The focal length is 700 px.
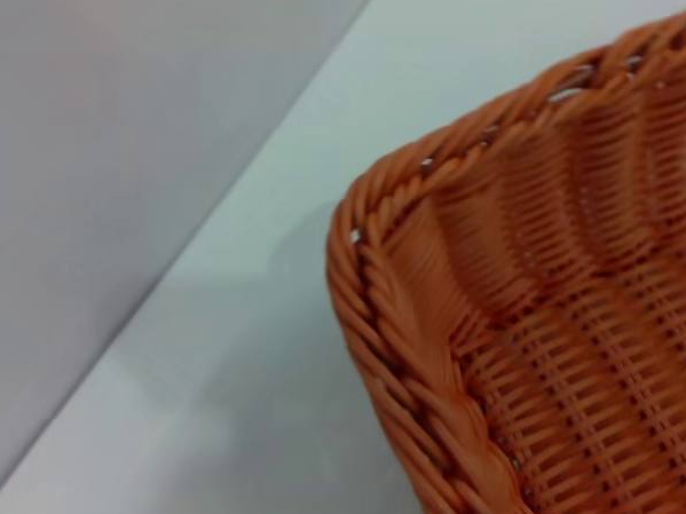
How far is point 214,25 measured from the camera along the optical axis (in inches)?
10.57

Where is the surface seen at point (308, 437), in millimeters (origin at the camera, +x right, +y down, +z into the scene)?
(-14, 74, 286)

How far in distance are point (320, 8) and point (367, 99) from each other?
4.7cm

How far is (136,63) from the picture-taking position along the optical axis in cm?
24.1

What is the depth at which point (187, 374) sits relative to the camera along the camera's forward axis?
0.301m

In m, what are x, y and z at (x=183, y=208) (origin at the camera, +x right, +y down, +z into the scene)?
(-0.071, -0.021, 0.308)

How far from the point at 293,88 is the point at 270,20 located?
0.047 metres

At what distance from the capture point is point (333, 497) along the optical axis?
27.6 centimetres

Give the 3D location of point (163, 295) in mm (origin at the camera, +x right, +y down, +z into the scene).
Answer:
(-81, 18, 315)

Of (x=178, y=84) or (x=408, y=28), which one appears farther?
(x=408, y=28)

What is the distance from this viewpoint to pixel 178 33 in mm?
252

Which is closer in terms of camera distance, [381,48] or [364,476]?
[364,476]

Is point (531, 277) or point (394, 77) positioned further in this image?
point (394, 77)

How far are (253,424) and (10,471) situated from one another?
0.341ft

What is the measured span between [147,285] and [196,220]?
0.121ft

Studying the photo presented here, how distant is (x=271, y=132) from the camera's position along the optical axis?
1.122 feet

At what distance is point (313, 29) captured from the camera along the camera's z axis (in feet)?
1.088

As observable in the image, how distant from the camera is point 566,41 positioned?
0.346 m

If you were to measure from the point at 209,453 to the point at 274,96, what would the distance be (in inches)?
6.46

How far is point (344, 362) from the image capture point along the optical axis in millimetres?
298

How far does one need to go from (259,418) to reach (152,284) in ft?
0.259
